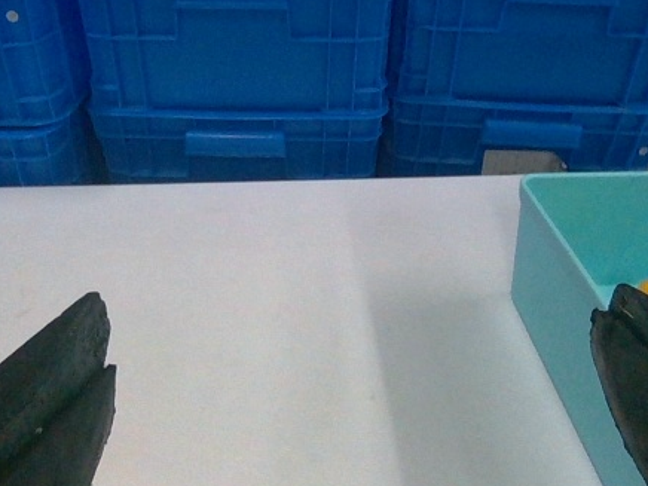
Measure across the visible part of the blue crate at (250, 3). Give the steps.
Real size ≈ 28.7 cm
Endpoints: (79, 2), (389, 5)
Size in the image = √((389 − 79)² + (5 − 2)²) = 310 px
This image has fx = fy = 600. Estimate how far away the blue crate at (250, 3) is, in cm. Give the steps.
Distance from the camera = focal length × real size ÷ size in the image = 600 × 28.7 ÷ 310 = 55.5 cm
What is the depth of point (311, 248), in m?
0.502
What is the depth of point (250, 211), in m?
0.550
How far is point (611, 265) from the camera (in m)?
0.451
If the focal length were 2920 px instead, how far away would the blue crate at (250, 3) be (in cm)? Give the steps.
Distance from the camera = focal length × real size ÷ size in the image = 2920 × 28.7 ÷ 310 = 270.3 cm
